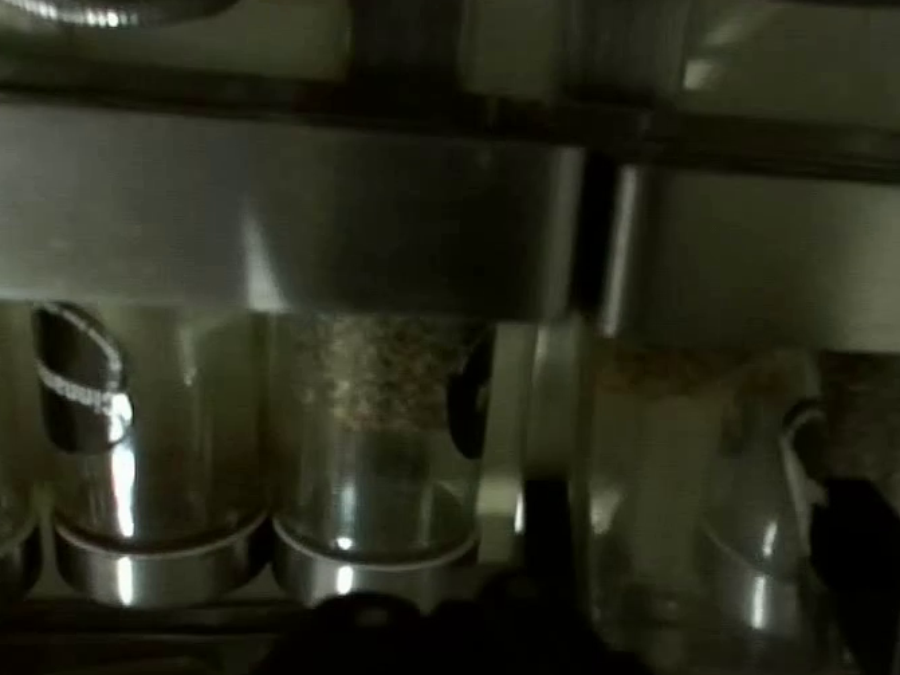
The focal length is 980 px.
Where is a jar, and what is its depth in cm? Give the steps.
Location: (145, 368)
Opposite edges: (54, 457), (257, 448)
Apparent span = sqrt((257 - 54)**2 + (457 - 448)**2) = 203 px
Physical span ~ 3.7 cm
Distance from the camera = focal length * physical span / apparent span = 980 * 3.7 / 203 = 17.9 cm
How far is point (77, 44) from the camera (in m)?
0.19
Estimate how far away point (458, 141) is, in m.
0.13
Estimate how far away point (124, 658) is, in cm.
23.2
